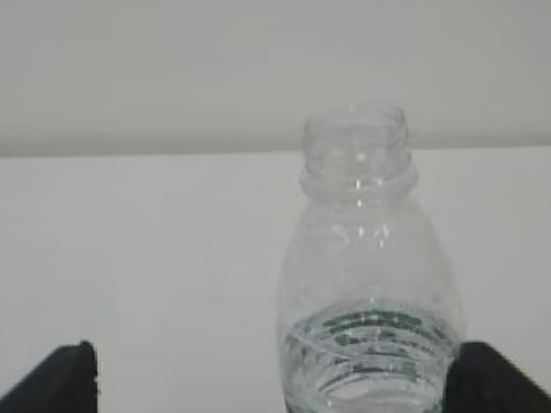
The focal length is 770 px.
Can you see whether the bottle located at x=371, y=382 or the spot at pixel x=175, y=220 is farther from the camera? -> spot at pixel x=175, y=220
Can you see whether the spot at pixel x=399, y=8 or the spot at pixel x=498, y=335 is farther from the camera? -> spot at pixel x=399, y=8
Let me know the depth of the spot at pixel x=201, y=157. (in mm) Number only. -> 565
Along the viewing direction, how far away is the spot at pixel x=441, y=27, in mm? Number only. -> 509
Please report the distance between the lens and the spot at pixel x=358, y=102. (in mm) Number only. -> 545
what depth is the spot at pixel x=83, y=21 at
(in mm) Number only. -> 537
